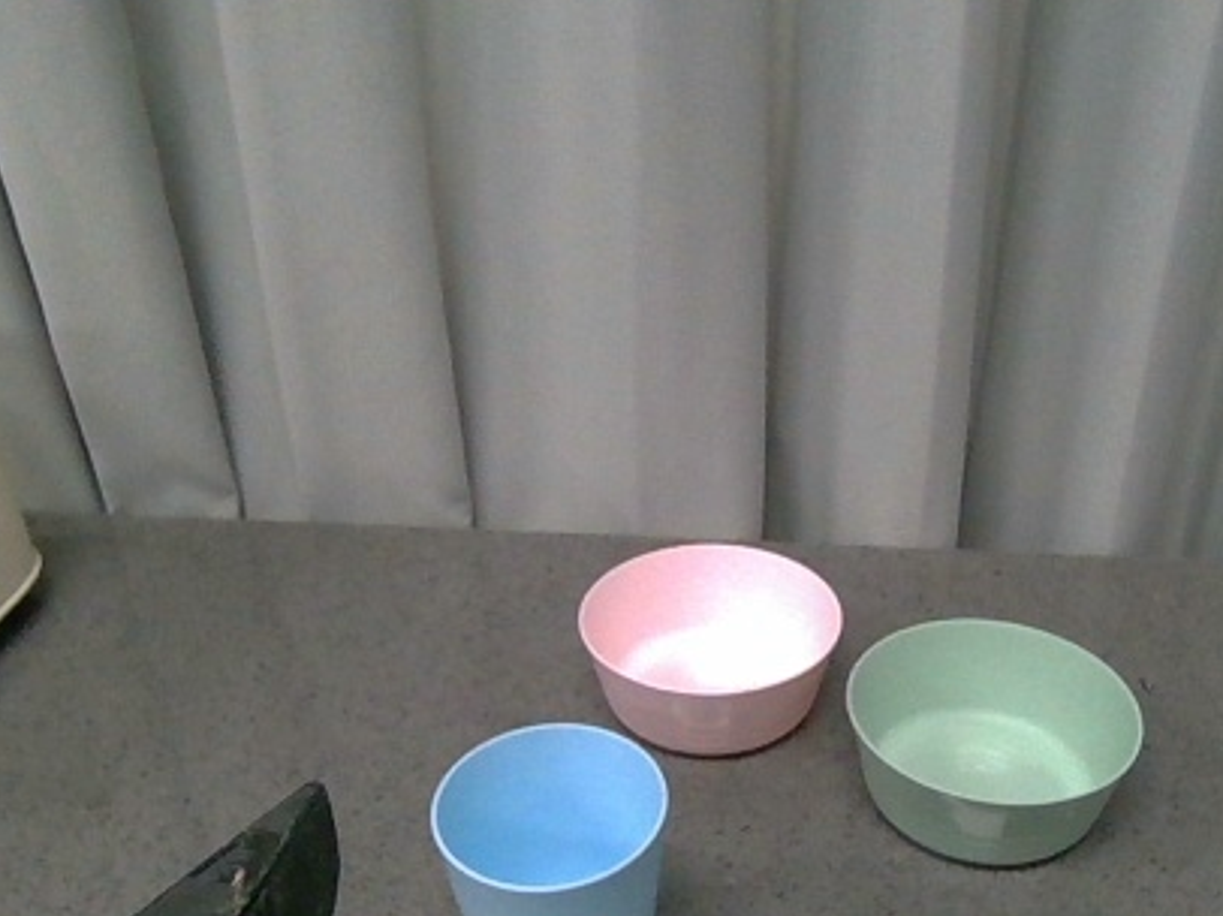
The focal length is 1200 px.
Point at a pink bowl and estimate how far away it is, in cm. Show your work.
Position in the image: (709, 640)
Endpoints: (585, 650), (835, 650)
Apparent span = 835 - 585 = 250 px
Physical span ≈ 11.6 cm
Depth = focal length * physical span / apparent span = 1200 * 11.6 / 250 = 55.7 cm
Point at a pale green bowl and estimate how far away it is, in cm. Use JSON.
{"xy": [992, 733], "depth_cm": 54.3}
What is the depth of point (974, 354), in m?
0.66
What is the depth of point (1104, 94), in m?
0.59
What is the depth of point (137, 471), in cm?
71.5
